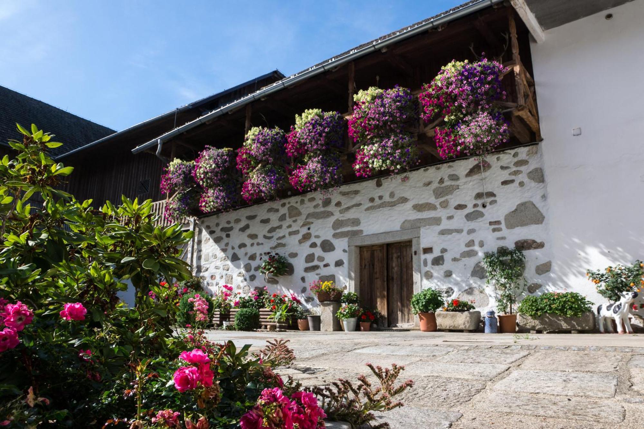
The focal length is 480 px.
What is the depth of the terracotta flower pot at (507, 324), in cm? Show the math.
Edge pixels: (507, 314), (507, 332)
True size ≈ 23.0 cm
Apparent size = 332 - 314 = 18 px
Depth = focal length × true size / apparent size = 480 × 23.0 / 18 = 613.3 cm
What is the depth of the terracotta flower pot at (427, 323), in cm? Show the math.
Edge pixels: (427, 312), (427, 331)
True size ≈ 25.5 cm
Apparent size = 331 - 312 = 19 px
Depth = focal length × true size / apparent size = 480 × 25.5 / 19 = 644.2 cm
